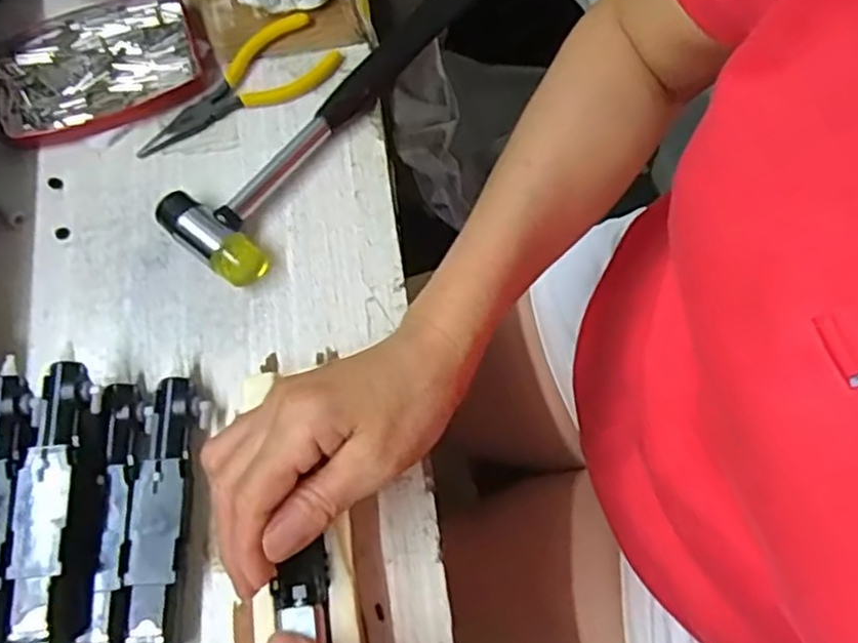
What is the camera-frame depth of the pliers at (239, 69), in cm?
42.1
